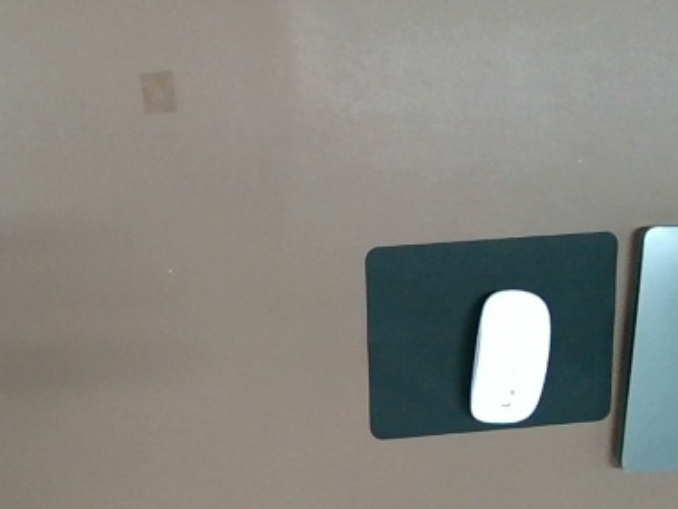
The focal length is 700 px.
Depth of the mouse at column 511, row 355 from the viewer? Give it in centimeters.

about 55.7 cm

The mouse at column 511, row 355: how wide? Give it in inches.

about 2.4 in

